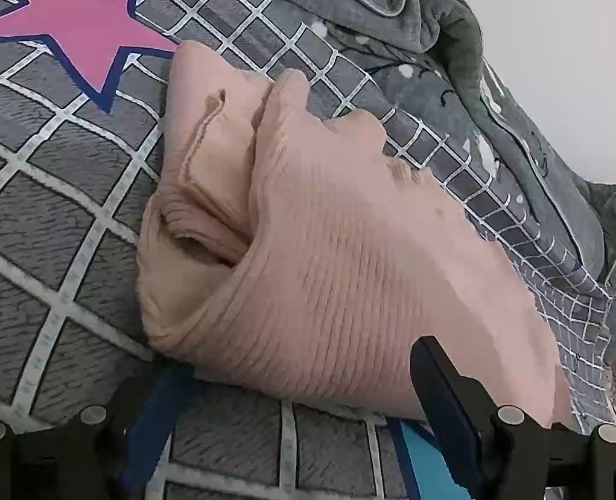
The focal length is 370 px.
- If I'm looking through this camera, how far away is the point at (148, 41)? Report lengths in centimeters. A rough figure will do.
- 21 centimeters.
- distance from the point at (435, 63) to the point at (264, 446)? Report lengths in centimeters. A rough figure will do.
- 47 centimeters.
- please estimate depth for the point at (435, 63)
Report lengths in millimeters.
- 419 millimeters.
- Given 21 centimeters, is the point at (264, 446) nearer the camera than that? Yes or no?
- Yes.
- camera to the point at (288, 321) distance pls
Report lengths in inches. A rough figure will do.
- 4 inches.
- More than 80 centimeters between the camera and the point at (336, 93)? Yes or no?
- No.
